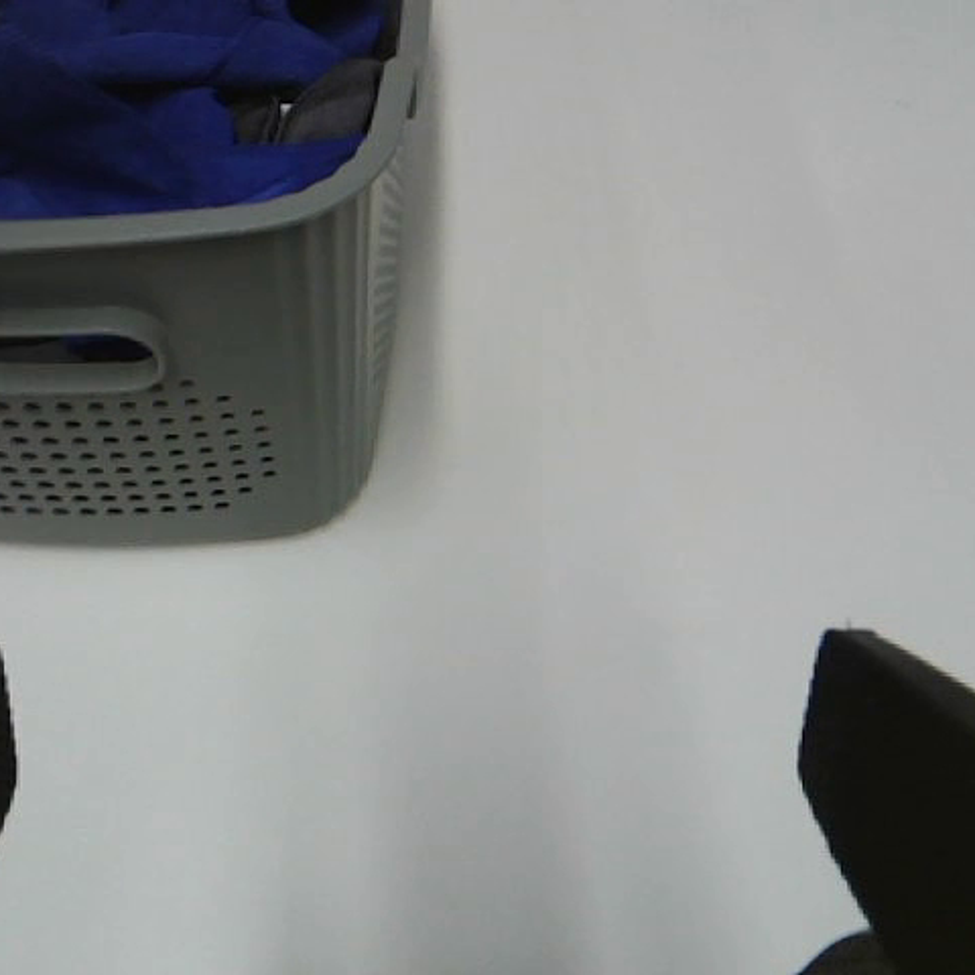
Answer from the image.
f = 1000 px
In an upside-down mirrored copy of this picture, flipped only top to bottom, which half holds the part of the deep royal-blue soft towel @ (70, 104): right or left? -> left
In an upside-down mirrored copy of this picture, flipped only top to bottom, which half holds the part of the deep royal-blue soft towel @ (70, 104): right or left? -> left
